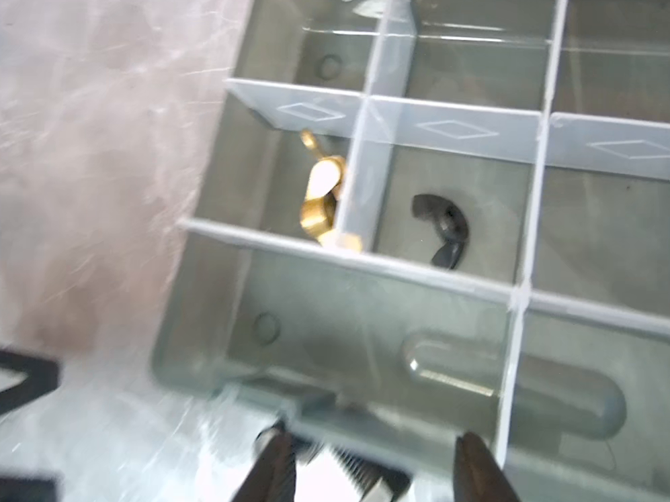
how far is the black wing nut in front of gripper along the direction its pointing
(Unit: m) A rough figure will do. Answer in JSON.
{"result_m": 0.13}
